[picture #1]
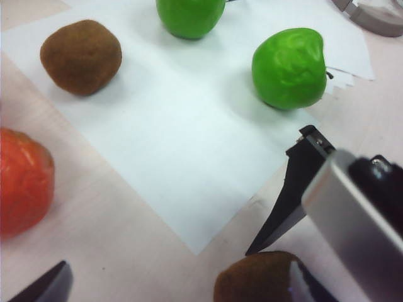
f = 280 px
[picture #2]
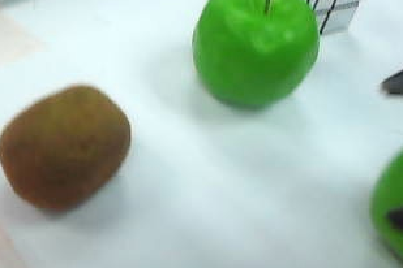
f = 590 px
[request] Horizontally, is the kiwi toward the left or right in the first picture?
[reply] left
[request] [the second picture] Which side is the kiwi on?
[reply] left
